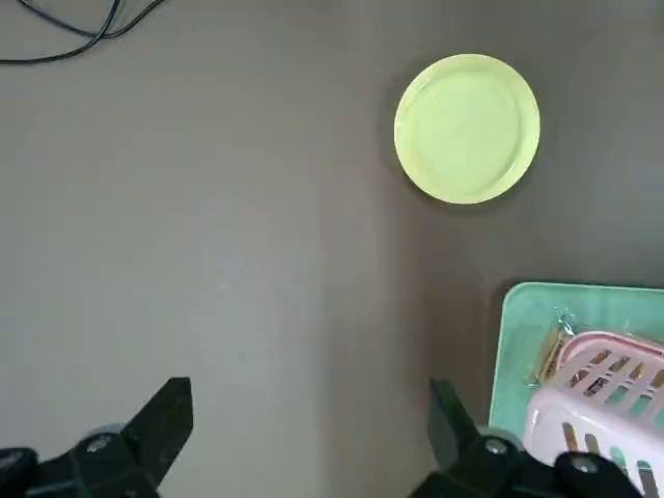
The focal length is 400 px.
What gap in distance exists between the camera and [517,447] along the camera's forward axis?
0.097 meters

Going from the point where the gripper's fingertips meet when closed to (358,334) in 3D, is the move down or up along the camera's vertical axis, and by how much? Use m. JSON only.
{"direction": "down", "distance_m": 0.062}

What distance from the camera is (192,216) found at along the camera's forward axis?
54.9cm

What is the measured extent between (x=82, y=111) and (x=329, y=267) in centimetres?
39.1

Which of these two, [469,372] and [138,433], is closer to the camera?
[138,433]

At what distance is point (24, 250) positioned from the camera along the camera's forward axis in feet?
1.837

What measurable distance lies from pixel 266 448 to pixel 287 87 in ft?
1.681

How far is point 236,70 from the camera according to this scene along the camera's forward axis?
524 millimetres

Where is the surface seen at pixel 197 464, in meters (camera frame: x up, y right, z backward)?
(-0.314, -0.204, -0.599)

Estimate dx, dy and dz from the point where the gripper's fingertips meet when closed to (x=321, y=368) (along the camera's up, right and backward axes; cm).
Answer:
(-11.2, -1.0, -41.9)

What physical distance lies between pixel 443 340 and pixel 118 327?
462 mm

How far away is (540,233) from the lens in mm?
544

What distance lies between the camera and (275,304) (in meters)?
0.563

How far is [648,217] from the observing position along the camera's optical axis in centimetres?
53.8

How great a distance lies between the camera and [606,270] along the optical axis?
21.60 inches

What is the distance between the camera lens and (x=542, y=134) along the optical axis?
527mm

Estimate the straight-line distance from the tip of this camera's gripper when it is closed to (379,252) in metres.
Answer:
0.405

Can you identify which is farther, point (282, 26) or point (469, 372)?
point (469, 372)

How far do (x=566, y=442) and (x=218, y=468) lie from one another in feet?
1.590

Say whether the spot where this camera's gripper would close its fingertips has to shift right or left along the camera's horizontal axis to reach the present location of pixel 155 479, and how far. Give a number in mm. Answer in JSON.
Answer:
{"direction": "left", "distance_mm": 41}

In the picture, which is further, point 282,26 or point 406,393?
point 406,393

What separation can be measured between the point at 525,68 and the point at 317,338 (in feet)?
1.484

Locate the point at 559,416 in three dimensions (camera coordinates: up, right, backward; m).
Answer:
(-0.133, 0.186, -0.329)

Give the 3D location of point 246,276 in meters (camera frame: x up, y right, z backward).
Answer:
(-0.030, -0.121, -0.559)

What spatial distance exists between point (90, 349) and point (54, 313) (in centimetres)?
7.1

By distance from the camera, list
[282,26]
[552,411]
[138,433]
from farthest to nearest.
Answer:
[282,26], [552,411], [138,433]

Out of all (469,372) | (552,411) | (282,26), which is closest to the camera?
(552,411)
